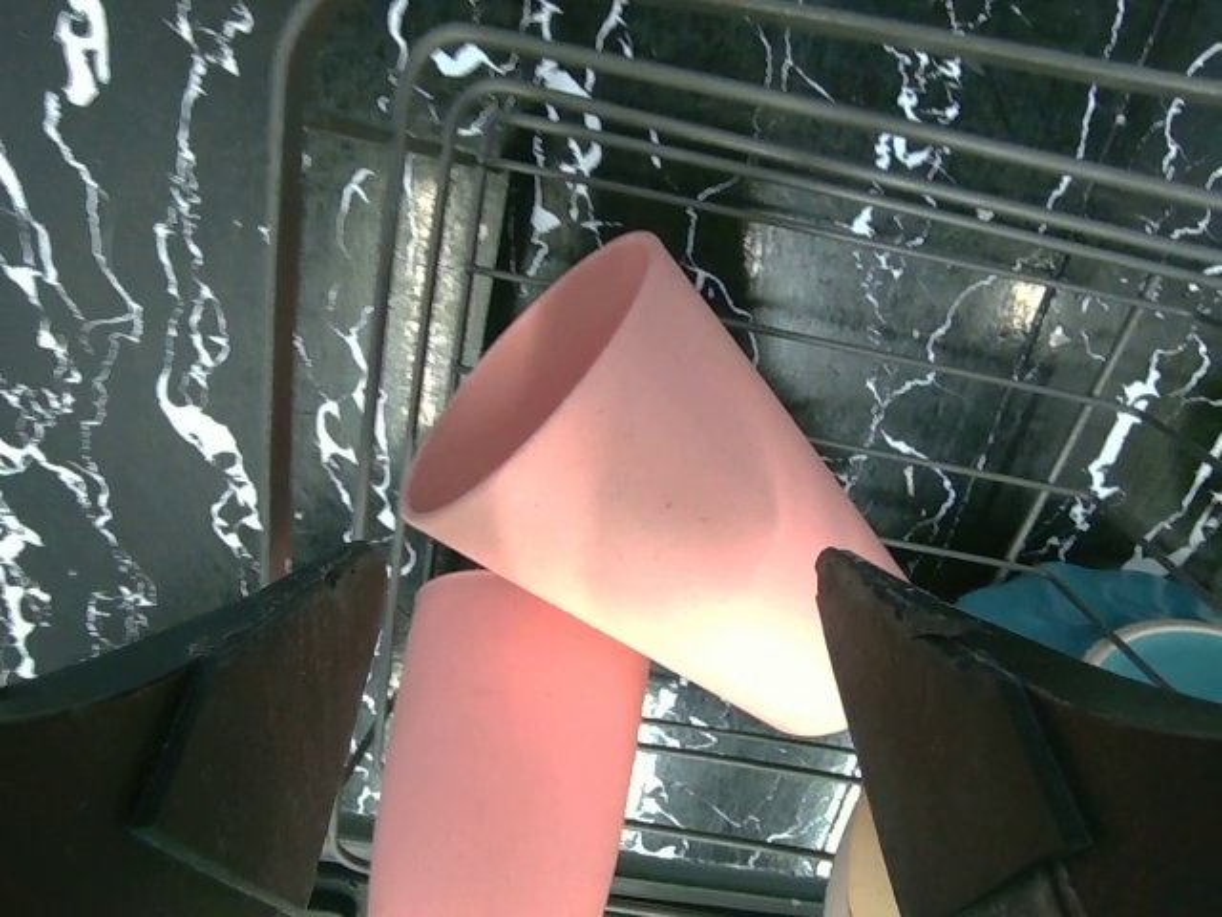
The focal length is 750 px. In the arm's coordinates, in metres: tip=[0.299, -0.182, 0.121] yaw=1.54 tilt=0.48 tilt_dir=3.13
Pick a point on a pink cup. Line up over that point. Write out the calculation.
Pink cup: at (516, 725)
Spot straight below the gripper: (604, 551)
Offset right in the picture ~ -0.022 m
Offset up in the picture ~ -0.062 m
Picture right, in the arm's axes = (cos(yaw), sin(yaw)) = (cos(1.54), sin(1.54)) = (0.031, 1.000)
Picture up, in the arm's axes = (-sin(yaw), cos(yaw)) = (-1.000, 0.031)
Move = offset right * picture right + offset up * picture up = -0.022 * (0.031, 1.000) + (-0.062) * (-1.000, 0.031) = (0.061, -0.024) m
New position = tip + move = (0.299, -0.182) + (0.061, -0.024) = (0.360, -0.206) m
Distance to move = sqrt(0.061**2 + (-0.024)**2) = 0.066 m
Lined up already (within 0.02 m)? 0.066 >= 0.02, so no
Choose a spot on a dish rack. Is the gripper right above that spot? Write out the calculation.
Dish rack: at (1051, 457)
Spot straight below the gripper: (604, 551)
Offset right in the picture ~ 0.153 m
Offset up in the picture ~ -0.017 m (measured parallel to the ground, though from here the point appears above the landing spot)
Picture right, in the arm's axes = (cos(yaw), sin(yaw)) = (cos(1.54), sin(1.54)) = (0.031, 1.000)
Picture up, in the arm's axes = (-sin(yaw), cos(yaw)) = (-1.000, 0.031)
Move = offset right * picture right + offset up * picture up = 0.153 * (0.031, 1.000) + (-0.017) * (-1.000, 0.031) = (0.022, 0.152) m
New position = tip + move = (0.299, -0.182) + (0.022, 0.152) = (0.321, -0.030) m
Distance to move = sqrt(0.022**2 + 0.152**2) = 0.154 m
Lined up (within 0.02 m)? 0.154 >= 0.02, so no
